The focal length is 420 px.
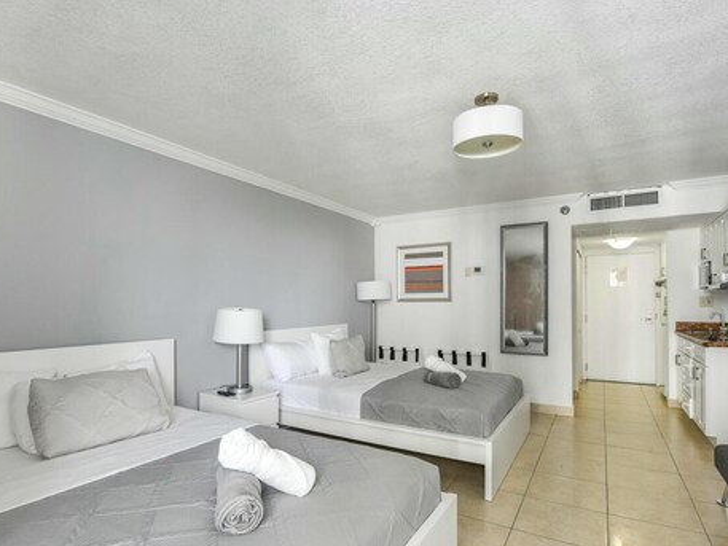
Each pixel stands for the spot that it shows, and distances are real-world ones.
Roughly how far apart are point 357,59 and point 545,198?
3568 mm

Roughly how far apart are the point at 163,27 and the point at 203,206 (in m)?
1.72

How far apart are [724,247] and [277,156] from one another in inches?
170

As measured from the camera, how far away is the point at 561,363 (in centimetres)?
495

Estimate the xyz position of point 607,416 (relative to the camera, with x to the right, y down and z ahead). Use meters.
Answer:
(2.76, 1.65, 5.00)

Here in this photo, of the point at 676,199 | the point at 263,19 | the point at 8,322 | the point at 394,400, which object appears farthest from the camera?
the point at 676,199

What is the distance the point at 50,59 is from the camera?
2.02 metres

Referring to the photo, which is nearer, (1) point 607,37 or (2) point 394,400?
(1) point 607,37

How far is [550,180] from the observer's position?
432 cm

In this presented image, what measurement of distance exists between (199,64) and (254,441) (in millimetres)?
1826

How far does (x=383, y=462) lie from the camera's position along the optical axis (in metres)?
1.85

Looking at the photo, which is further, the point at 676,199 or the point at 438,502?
the point at 676,199

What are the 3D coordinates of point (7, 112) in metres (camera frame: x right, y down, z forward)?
(-1.99, -0.90, 2.25)

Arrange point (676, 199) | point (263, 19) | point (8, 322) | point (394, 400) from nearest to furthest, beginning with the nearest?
1. point (263, 19)
2. point (8, 322)
3. point (394, 400)
4. point (676, 199)

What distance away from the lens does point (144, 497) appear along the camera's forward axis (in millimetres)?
1454

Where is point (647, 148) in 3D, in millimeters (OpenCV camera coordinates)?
(2161, -947, 3468)

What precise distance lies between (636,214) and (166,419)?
4860 mm

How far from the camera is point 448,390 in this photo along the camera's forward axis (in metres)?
3.43

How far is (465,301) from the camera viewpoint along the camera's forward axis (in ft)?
18.2

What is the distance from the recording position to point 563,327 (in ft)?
16.2

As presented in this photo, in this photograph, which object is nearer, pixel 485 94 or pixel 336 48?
pixel 336 48

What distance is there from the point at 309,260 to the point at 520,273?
2.49 meters

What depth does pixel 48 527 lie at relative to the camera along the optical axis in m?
1.22
